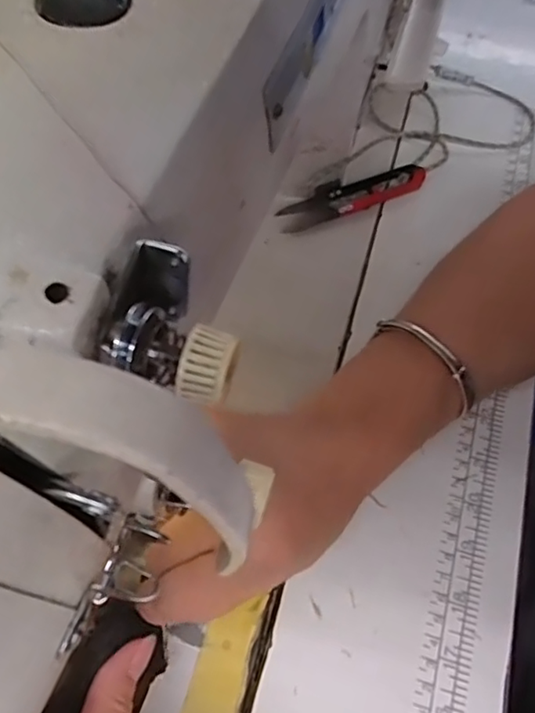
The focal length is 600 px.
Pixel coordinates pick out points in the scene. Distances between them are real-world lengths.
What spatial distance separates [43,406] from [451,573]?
0.257 m

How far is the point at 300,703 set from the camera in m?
0.274

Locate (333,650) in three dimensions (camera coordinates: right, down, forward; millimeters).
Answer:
(31, 138, 281)

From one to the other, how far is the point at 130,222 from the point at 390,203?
314 millimetres

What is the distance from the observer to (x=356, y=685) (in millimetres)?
275

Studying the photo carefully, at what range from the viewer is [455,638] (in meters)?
0.287

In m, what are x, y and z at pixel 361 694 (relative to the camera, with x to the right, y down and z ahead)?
(0.043, 0.154, 0.274)

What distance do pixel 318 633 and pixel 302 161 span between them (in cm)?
27.1

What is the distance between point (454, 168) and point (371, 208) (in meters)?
0.075

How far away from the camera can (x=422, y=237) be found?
15.85 inches

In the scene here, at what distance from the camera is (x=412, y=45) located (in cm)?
43.4

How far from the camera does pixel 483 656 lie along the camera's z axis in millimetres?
284

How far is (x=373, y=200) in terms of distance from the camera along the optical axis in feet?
1.305

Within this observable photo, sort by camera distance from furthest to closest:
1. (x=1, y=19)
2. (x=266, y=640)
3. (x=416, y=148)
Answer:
(x=416, y=148)
(x=266, y=640)
(x=1, y=19)

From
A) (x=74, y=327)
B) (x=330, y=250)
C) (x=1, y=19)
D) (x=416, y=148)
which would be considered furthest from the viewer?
(x=416, y=148)

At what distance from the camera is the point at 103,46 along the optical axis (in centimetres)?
13.4

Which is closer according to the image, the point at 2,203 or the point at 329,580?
the point at 2,203

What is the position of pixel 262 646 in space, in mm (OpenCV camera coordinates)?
(-3, 138, 286)

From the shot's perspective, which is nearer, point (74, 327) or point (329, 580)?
point (74, 327)

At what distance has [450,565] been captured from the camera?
30.2 cm

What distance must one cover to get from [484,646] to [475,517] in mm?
61

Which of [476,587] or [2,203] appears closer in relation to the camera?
[2,203]

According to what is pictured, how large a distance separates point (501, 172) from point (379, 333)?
0.630 feet
